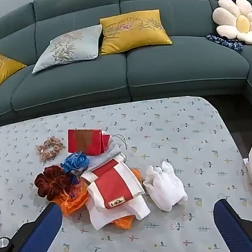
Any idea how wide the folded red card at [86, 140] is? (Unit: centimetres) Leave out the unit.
5.6
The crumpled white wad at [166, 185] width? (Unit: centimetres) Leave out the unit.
6.8
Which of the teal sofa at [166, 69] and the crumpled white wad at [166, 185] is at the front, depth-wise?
crumpled white wad
